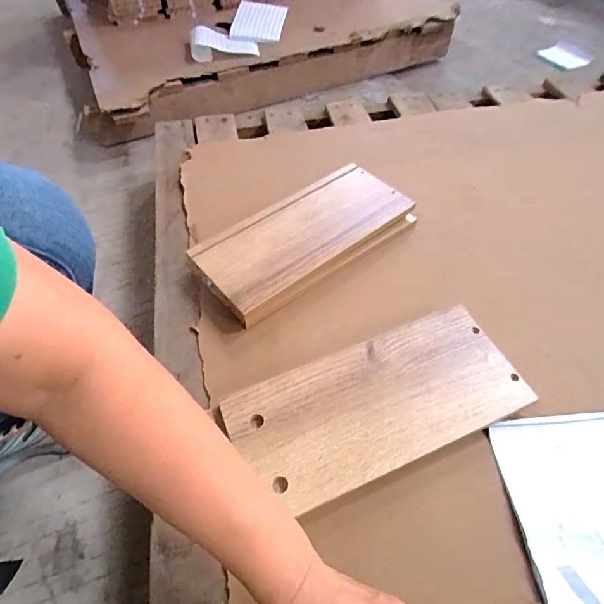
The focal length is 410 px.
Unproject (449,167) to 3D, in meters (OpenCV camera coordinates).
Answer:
(0.248, -0.226, 0.680)

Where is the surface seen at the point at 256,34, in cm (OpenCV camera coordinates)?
(-13.1, -76.3, 115.7)

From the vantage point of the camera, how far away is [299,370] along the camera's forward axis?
16.99 inches

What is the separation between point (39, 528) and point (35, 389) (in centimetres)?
38.1

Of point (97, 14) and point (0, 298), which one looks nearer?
point (0, 298)

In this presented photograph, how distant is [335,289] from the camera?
0.522 metres

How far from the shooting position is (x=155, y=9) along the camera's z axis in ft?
3.845

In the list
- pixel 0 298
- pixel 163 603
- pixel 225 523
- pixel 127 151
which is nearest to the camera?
pixel 0 298

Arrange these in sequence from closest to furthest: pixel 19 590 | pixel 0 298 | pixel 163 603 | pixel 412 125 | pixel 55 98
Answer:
pixel 0 298
pixel 163 603
pixel 19 590
pixel 412 125
pixel 55 98

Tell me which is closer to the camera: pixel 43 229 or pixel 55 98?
pixel 43 229

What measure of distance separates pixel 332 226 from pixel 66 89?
1.114m

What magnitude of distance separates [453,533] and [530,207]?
1.575 feet

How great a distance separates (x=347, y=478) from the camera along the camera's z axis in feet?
1.204

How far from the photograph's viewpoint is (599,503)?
0.370 m

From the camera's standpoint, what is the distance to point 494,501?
0.373m

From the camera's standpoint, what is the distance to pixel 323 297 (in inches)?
20.38

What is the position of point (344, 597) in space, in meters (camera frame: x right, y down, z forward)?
(0.025, 0.176, 0.241)

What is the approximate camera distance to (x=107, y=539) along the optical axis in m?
0.473

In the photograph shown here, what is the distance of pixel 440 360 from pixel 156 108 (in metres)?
0.921

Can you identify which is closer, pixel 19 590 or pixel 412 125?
pixel 19 590

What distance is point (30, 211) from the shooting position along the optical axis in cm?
25.9

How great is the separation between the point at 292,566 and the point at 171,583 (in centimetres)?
16.5

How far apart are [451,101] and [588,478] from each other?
2.431 ft
